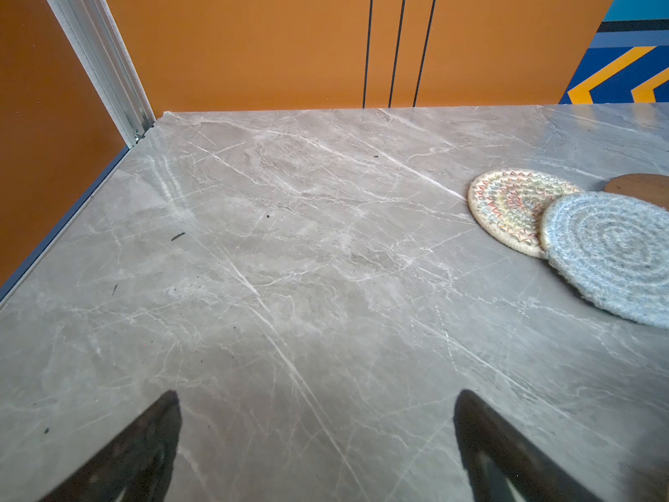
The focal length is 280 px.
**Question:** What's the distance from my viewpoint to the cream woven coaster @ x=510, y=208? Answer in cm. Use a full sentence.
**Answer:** Measured from the camera, the cream woven coaster @ x=510, y=208 is 25.0 centimeters away.

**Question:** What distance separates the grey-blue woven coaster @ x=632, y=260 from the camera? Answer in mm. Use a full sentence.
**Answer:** The z-distance from the camera to the grey-blue woven coaster @ x=632, y=260 is 207 millimeters.

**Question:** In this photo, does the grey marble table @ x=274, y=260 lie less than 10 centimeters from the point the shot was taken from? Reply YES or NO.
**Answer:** NO.

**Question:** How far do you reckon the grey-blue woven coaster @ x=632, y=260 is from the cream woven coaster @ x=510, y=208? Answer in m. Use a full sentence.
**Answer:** The segment joining the grey-blue woven coaster @ x=632, y=260 and the cream woven coaster @ x=510, y=208 has a length of 0.081 meters.

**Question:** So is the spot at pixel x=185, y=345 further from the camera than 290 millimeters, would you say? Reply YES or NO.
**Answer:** NO.

